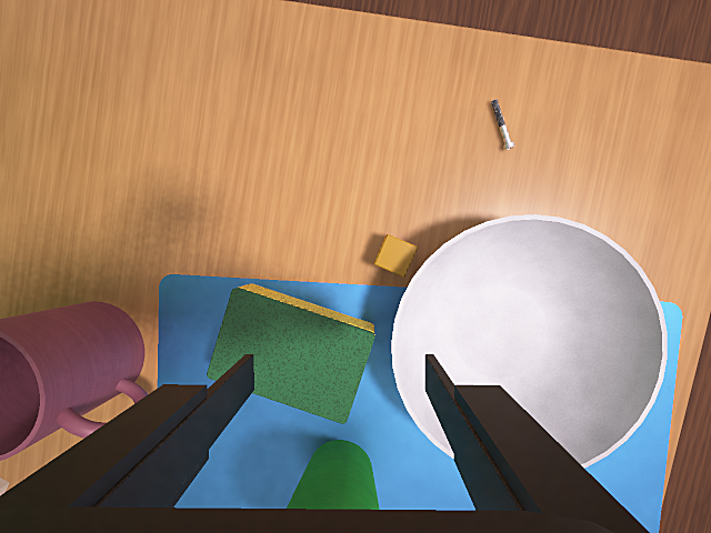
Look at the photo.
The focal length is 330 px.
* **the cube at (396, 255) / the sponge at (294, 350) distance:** 99 mm
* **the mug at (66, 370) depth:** 208 mm
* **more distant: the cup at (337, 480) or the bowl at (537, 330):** the bowl
